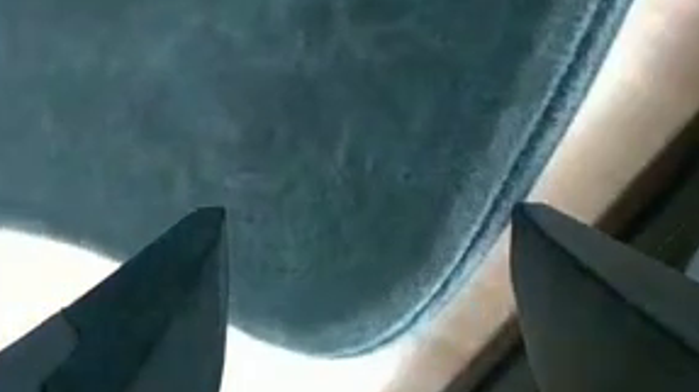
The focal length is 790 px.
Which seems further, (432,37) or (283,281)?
(283,281)

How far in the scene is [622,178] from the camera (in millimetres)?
168

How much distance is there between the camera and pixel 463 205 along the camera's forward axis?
158 millimetres

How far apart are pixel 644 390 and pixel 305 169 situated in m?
0.098

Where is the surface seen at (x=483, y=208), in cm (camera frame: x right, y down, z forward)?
(2.6, 0.2, 15.7)

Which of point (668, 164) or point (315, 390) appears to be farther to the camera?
point (315, 390)

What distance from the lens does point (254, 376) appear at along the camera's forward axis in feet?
0.657

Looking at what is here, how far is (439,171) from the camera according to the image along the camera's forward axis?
15.8 centimetres

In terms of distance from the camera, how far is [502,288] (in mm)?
185

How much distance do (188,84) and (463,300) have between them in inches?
3.14

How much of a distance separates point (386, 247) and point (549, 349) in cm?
7.4

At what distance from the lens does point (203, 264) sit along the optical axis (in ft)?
0.285

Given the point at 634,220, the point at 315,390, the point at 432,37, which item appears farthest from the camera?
the point at 315,390

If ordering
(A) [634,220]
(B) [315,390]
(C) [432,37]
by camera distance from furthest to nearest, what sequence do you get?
(B) [315,390], (A) [634,220], (C) [432,37]

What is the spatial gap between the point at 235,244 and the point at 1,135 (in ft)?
0.178

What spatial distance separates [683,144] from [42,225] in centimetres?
13.6

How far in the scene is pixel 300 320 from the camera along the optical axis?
181mm

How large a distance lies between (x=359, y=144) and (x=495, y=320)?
58 millimetres

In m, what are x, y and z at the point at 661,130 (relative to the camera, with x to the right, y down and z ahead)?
(0.062, -0.013, 0.162)

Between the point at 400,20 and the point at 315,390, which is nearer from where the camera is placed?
the point at 400,20

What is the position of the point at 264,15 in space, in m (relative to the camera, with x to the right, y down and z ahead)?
(-0.017, -0.035, 0.150)

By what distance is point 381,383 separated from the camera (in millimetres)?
201

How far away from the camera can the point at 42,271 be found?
0.184 metres
